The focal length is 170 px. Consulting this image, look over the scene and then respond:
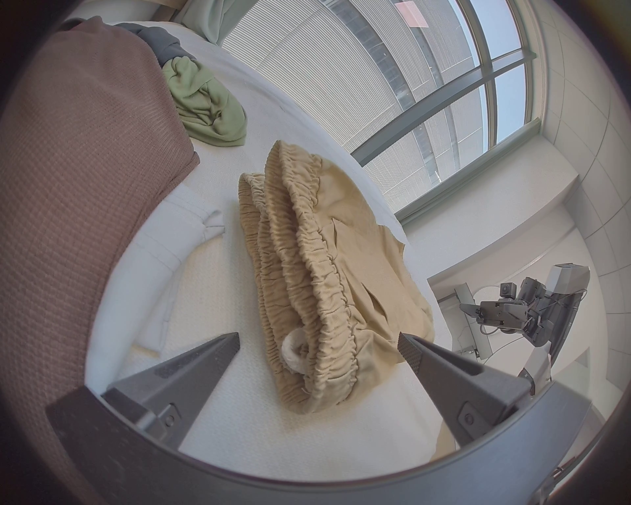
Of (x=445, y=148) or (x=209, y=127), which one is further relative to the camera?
(x=445, y=148)

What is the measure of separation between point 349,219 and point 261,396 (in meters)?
0.180

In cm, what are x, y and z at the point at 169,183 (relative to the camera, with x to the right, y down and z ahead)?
(-8.1, -3.9, 7.2)

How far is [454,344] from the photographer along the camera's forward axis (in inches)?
71.05

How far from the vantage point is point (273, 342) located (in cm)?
8.7

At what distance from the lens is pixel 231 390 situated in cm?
6.1

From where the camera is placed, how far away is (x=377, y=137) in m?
1.222

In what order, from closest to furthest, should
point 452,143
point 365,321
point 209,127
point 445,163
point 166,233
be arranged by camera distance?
point 166,233 → point 365,321 → point 209,127 → point 452,143 → point 445,163

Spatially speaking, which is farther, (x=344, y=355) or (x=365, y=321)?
(x=365, y=321)

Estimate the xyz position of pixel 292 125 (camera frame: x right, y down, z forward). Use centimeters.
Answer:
(-5.7, -31.9, 36.2)

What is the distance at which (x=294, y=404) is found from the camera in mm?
73

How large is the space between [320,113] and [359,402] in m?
1.431

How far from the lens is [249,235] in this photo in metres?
0.112

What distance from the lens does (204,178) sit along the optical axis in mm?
110

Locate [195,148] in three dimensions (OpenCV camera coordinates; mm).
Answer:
(-103, -90, 113)

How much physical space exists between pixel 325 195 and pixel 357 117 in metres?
1.421

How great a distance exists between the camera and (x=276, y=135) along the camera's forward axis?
245 mm

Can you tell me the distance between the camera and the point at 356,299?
0.101 m

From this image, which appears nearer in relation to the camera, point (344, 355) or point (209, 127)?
point (344, 355)

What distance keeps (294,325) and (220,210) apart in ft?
0.281

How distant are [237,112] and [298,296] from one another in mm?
196

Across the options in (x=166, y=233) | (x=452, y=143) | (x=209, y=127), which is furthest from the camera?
(x=452, y=143)

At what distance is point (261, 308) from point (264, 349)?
0.079 feet
